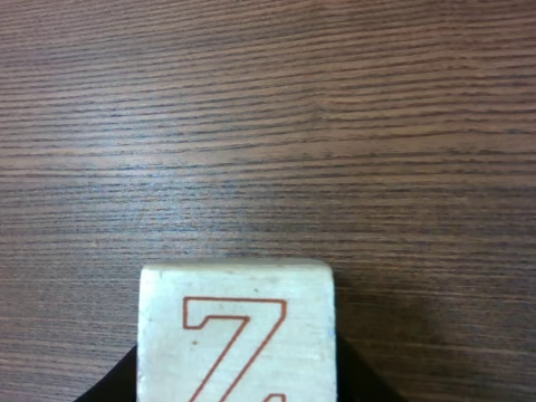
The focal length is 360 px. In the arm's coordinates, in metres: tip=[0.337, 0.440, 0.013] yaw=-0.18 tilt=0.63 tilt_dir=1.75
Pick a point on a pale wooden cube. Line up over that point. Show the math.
Pale wooden cube: at (237, 314)
Spot straight below the gripper: (243, 333)
Gap right in the picture ~ 0.006 m
Gap up in the picture ~ 0.010 m
Picture right, in the arm's axes = (cos(yaw), sin(yaw)) = (cos(-0.18), sin(-0.18)) = (0.984, -0.179)
Picture up, in the arm's axes = (-sin(yaw), cos(yaw)) = (0.179, 0.984)
Move = gap right * picture right + gap up * picture up = 0.006 * (0.984, -0.179) + 0.010 * (0.179, 0.984) = (0.008, 0.009) m
New position = tip + move = (0.337, 0.440) + (0.008, 0.009) = (0.345, 0.449) m
Length of the move = sqrt(0.008**2 + 0.009**2) = 0.012 m
Lined up before the move (within 0.02 m)? 0.012 < 0.02, so yes
